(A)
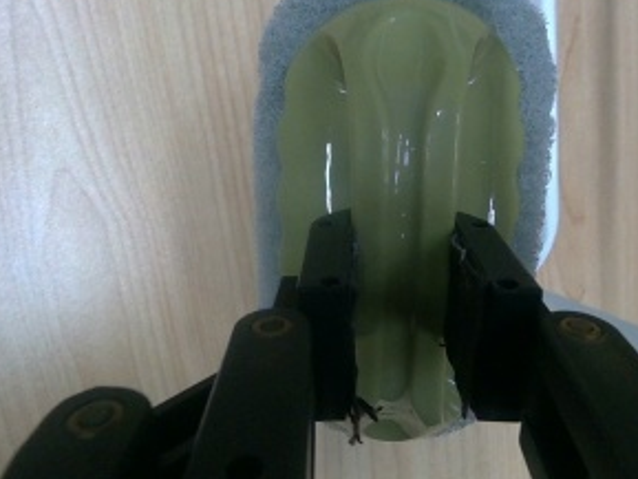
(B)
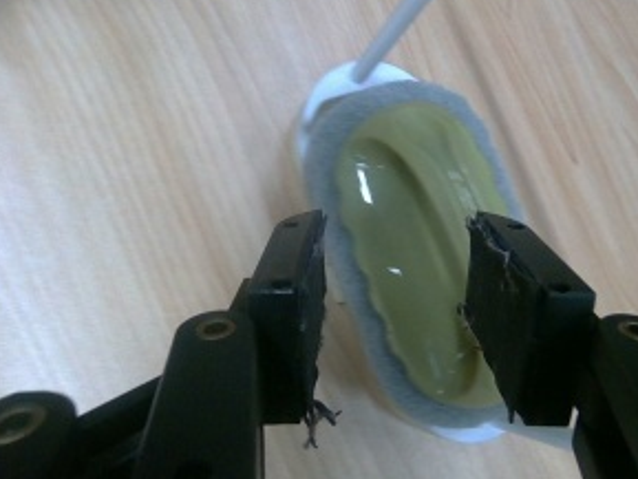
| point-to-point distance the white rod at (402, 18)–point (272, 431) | 0.167 m. |
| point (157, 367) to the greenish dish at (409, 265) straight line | 0.104 m. |
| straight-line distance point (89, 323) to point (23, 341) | 0.022 m. |
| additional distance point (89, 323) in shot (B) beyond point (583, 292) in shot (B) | 0.116 m. |
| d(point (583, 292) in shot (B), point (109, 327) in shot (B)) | 0.169 m. |
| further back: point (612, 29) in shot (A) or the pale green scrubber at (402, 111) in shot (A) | Point (612, 29) in shot (A). |
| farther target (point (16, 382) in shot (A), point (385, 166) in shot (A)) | Point (16, 382) in shot (A). |
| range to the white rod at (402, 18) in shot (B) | 0.169 m. |
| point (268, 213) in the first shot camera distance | 0.115 m. |
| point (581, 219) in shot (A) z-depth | 0.234 m. |
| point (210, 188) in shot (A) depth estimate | 0.188 m. |
